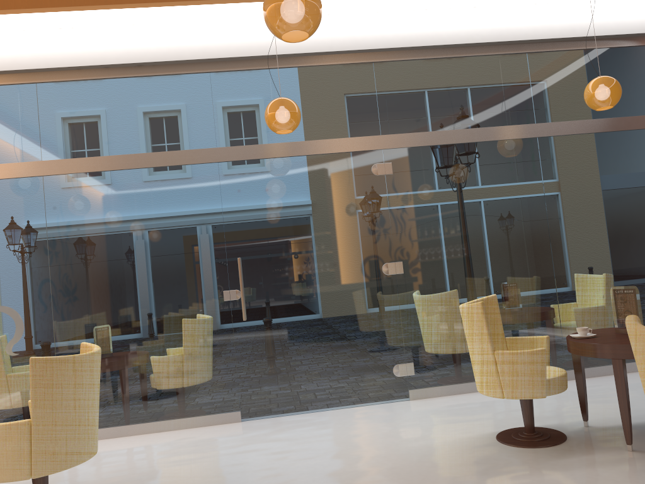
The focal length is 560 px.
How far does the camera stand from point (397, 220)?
5.58 meters

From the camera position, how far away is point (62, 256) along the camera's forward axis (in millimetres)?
5242

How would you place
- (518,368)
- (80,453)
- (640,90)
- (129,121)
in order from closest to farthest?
(80,453) → (518,368) → (129,121) → (640,90)

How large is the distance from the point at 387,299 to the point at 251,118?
2.23m

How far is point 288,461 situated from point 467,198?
312cm

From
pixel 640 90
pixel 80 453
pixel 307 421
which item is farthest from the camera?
pixel 640 90

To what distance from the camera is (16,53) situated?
206 inches

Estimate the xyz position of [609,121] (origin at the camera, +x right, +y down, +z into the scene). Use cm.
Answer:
(301, -127, 587)

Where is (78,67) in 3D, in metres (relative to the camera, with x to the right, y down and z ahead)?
(-2.32, -1.66, 5.31)

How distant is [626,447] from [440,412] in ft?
5.26

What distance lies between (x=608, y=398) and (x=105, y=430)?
14.8 ft

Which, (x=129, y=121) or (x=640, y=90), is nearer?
(x=129, y=121)

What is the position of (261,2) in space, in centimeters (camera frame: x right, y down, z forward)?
(-57, -223, 519)

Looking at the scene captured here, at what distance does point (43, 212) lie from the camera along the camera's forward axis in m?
5.25

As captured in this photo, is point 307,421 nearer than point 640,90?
Yes

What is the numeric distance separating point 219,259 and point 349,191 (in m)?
1.44

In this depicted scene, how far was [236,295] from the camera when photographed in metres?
5.37

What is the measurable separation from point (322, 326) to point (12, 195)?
3169 millimetres

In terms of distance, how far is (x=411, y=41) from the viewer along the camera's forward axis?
18.5 feet

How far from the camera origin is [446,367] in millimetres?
5527

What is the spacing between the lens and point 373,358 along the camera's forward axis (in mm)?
5463

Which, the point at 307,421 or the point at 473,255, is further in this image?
the point at 473,255

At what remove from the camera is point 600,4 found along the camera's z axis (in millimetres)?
5866
